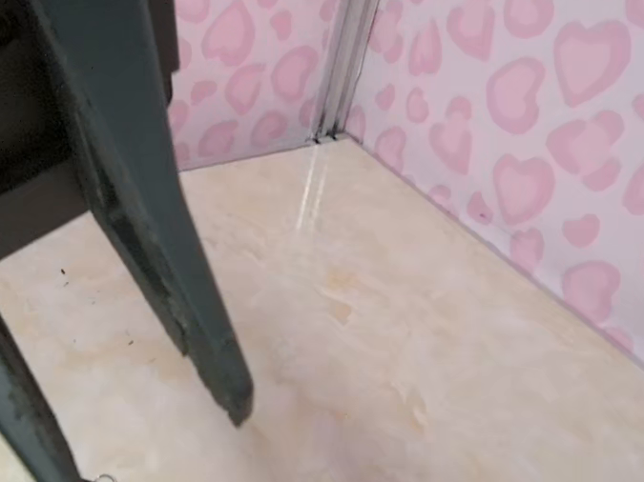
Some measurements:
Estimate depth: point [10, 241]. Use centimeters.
It's about 14.9 centimeters away.

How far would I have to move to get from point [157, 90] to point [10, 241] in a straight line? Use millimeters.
About 67 millimeters apart.

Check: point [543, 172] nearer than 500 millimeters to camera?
no

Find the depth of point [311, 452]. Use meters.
0.484 meters, roughly.

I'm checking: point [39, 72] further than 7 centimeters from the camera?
yes

